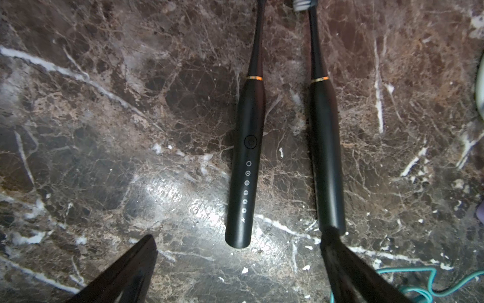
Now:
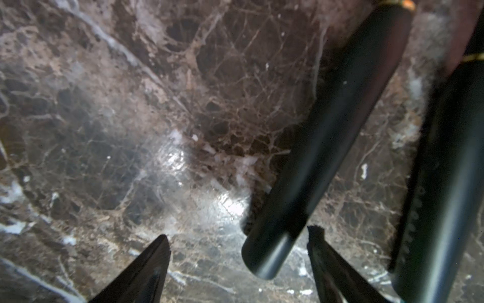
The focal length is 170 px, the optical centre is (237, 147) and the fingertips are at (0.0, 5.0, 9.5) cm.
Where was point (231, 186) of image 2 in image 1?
[198, 176]
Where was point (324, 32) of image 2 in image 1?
[237, 76]
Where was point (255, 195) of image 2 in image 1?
[215, 180]
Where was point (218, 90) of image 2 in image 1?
[181, 115]
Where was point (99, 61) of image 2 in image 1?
[103, 107]
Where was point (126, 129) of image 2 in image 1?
[123, 148]
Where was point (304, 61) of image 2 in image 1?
[229, 92]
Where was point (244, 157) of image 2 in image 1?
[204, 155]
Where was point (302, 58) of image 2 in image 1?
[228, 91]
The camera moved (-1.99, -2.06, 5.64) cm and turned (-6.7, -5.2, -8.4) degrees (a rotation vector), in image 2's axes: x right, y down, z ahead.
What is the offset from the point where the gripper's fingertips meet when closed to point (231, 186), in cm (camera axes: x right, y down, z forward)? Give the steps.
In image 1: (198, 176)
Lens distortion: small
Without the rotation = (198, 176) rotated by (6.7, 5.2, 8.4) degrees = (212, 151)
Parallax in y = 151 − 186 = -35 px
Pixels from centre = 151 − 147 = 4 px
Depth = (focal length × move down − pixels from centre × move ahead) ÷ parallax = (170 × (-2.06) − 4 × 5.64) ÷ (-35) = (-350.2 − 22.56) ÷ (-35) = -372.76 ÷ (-35) = 10.7 cm
Right of the camera ≈ -0.4 cm
Down from the camera ≈ 2.3 cm
From the fingertips = (right, down, depth) − fingertips = (-0.4, 2.3, 10.7) − (0.0, 5.0, 9.5) = (-0.4, -2.7, 1.2) cm
Between the fingers? no
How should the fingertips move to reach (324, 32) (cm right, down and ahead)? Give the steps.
In image 1: (237, 76)
Lens distortion: small
Without the rotation = (237, 76) rotated by (6.7, 5.2, 8.4) degrees = (265, 53)
Parallax in x = 265 − 324 = -59 px
Pixels from centre = 265 − 237 = 28 px
Depth = (focal length × move right − pixels from centre × move ahead) ÷ parallax = (170 × (-1.99) − 28 × 5.64) ÷ (-59) = (-338.3 − 157.92) ÷ (-59) = -496.22 ÷ (-59) = 8.4 cm
Right of the camera ≈ 4.3 cm
Down from the camera ≈ -5.3 cm
From the fingertips = (right, down, depth) − fingertips = (4.3, -5.3, 8.4) − (0.0, 5.0, 9.5) = (4.3, -10.3, -1.1) cm
Between the fingers? no
